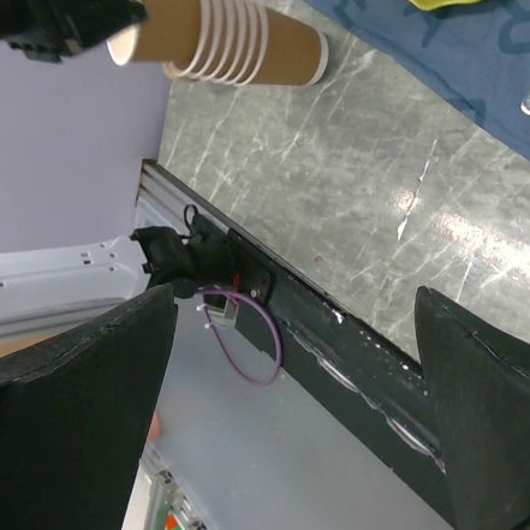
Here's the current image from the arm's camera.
Operator: my fingertips and the brown paper cup @ (168, 34), less than 20cm apart? Answer yes or no.
Robot: No.
